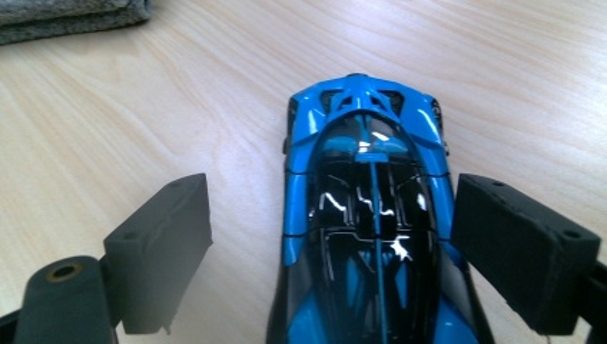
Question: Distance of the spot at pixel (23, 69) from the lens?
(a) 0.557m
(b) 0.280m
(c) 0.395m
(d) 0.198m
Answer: (d)

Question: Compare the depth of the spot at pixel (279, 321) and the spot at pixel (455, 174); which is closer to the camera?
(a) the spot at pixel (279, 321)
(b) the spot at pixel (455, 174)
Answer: (a)

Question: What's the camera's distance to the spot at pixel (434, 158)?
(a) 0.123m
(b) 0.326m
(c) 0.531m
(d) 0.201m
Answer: (a)

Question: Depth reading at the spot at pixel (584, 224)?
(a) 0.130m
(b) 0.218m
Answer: (a)

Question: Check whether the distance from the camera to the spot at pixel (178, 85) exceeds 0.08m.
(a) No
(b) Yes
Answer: (b)

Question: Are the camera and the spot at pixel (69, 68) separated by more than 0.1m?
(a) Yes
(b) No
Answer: (a)

